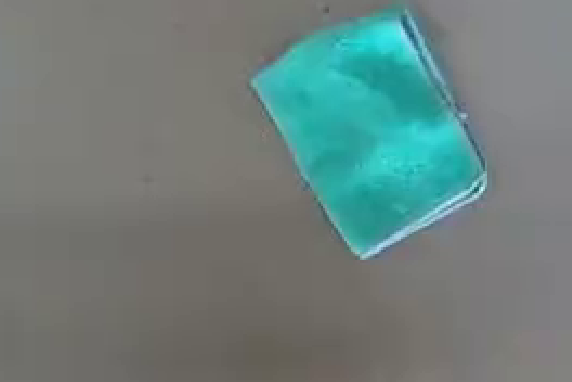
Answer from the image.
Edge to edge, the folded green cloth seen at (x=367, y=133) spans 117mm.
